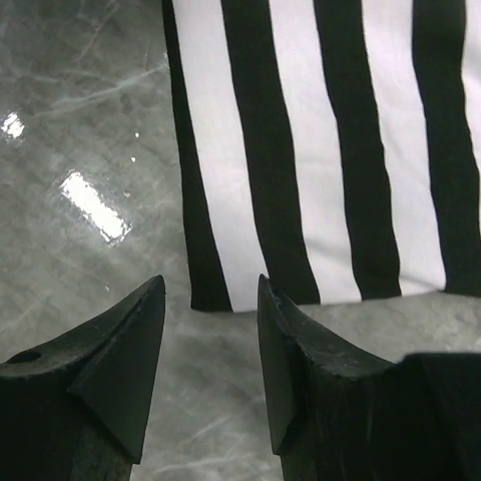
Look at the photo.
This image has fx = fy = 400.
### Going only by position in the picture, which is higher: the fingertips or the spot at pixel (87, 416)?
the fingertips

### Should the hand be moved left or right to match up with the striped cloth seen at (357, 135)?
right

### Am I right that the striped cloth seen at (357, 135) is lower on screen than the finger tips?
no

